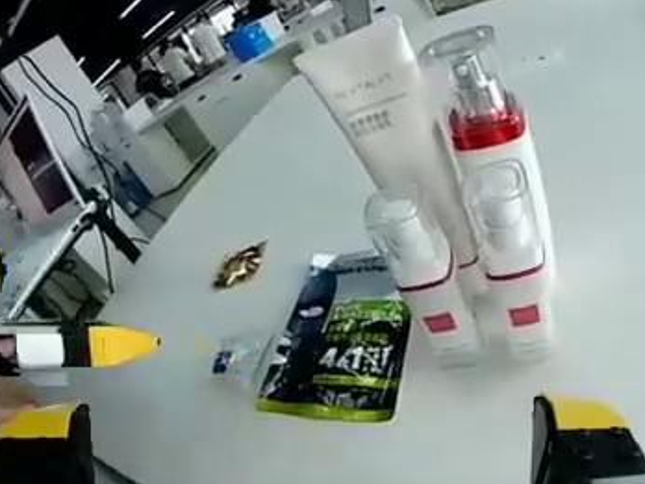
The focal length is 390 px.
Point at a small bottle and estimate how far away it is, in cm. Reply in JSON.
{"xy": [406, 232], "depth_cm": 16.2}
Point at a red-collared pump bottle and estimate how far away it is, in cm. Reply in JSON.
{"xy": [488, 127], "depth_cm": 16.1}
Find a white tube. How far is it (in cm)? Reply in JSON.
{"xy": [364, 75], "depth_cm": 18.0}
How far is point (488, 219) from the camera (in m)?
0.143
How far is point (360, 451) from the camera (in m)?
0.207
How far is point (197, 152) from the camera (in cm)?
368.6
